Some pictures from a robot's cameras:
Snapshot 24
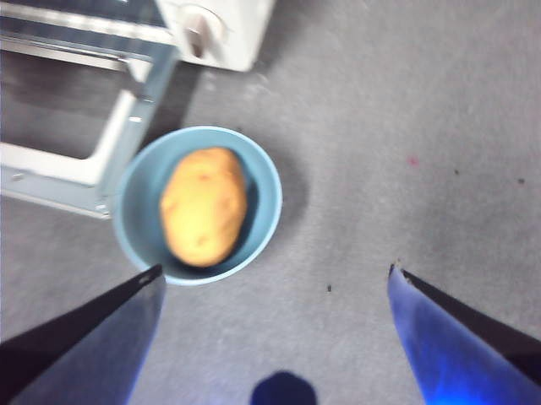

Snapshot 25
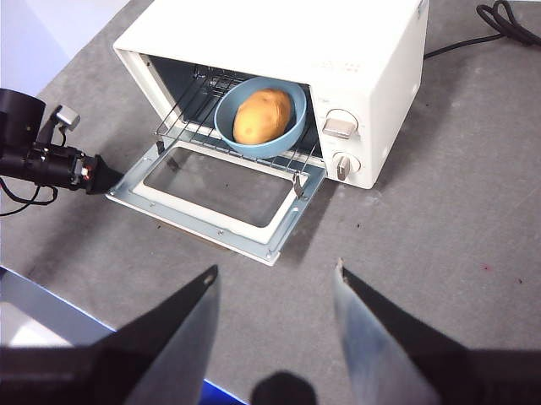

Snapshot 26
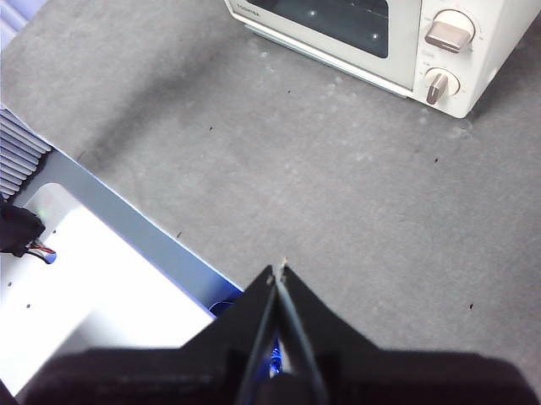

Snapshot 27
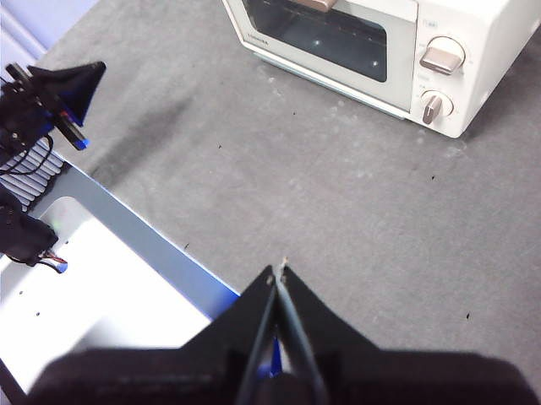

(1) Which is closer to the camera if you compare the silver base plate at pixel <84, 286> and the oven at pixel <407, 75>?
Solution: The oven.
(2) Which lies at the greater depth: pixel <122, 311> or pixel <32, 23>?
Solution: Pixel <32, 23>.
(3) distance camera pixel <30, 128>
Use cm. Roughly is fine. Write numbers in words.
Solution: Forty-six centimetres.
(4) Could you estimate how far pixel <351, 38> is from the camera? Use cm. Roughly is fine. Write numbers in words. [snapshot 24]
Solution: Thirty-eight centimetres.
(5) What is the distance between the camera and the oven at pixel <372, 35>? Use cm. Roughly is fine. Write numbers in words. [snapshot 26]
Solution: Forty-one centimetres.
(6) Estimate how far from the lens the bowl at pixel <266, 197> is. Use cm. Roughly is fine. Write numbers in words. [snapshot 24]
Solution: Thirty-one centimetres.
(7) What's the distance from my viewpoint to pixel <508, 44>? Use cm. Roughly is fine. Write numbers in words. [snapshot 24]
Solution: Thirty-seven centimetres.
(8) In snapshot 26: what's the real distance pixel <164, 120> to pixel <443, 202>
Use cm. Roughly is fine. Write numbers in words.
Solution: Forty centimetres.
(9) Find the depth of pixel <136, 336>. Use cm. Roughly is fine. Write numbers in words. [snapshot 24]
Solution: Ten centimetres.
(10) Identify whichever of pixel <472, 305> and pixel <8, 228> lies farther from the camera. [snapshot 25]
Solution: Pixel <8, 228>.
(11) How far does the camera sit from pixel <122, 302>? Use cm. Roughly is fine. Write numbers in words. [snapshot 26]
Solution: Forty-eight centimetres.
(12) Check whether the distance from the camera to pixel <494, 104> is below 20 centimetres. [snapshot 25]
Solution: No.
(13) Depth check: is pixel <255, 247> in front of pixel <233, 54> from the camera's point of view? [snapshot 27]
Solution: Yes.
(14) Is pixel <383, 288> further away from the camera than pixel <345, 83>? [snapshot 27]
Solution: No.
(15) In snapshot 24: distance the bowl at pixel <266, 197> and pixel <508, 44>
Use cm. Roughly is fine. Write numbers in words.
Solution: Twenty-eight centimetres.
